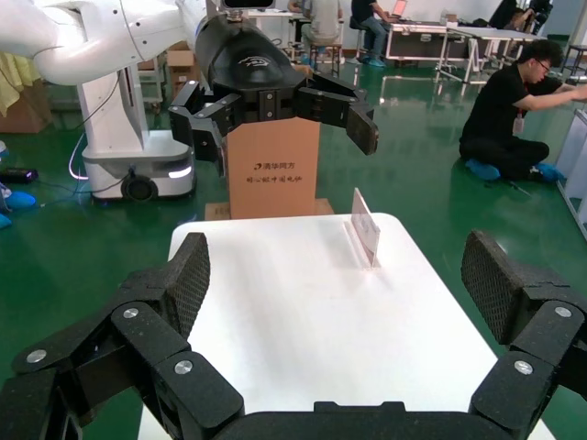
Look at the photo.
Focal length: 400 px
How far into the scene is point (75, 245), counting from the camera in m? Tell me briefly.
2.19 meters or so.

How far into the scene is point (413, 369), counting from the camera in m? Tell me briefly.
0.65 meters or so.

How far into the scene is point (392, 164), counting from the camera in m? Tell me briefly.
3.10 meters or so.

How far into the scene is point (459, 157), counting from the camera in m? Tell me briefly.
3.19 meters or so.

